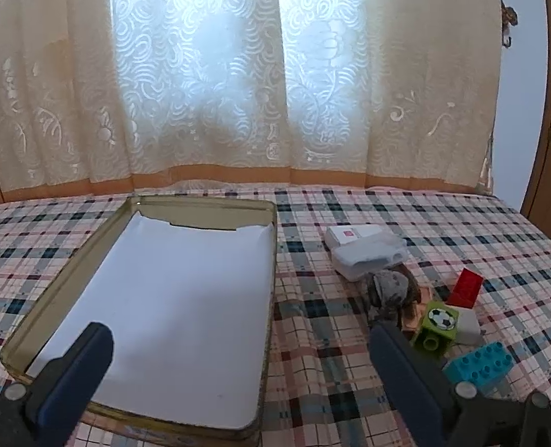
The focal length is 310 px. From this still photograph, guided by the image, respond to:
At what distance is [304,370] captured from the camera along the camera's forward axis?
0.229m

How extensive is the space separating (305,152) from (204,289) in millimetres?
331

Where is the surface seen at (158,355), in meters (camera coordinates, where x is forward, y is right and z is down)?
(0.225, -0.095, 0.109)

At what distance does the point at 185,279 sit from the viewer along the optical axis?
0.315m

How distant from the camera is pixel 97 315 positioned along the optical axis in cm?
25.2

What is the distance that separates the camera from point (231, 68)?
0.443m

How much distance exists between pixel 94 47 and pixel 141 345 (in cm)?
43.4

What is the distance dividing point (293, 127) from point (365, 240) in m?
0.254

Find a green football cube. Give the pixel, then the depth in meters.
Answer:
(439, 325), 0.215 meters

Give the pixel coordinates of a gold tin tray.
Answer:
(268, 296)

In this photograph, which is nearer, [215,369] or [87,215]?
[215,369]

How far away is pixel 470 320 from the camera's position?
0.259 m

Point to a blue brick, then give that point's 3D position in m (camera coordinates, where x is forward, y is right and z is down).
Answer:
(479,362), at (0.193, 0.170, 0.109)

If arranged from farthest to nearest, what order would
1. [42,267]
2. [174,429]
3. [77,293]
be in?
1. [42,267]
2. [77,293]
3. [174,429]

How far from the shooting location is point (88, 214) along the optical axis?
438mm

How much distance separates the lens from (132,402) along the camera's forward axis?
181 mm

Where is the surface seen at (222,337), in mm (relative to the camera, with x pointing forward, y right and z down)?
(252, -45, 98)

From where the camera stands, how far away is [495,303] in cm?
30.8

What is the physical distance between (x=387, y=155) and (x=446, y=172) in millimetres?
158

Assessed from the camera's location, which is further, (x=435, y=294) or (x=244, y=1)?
(x=244, y=1)

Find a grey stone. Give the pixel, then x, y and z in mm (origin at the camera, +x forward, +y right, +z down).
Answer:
[388, 286], at (263, 103, 55)

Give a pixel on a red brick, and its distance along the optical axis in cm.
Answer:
[467,288], 30.1 cm
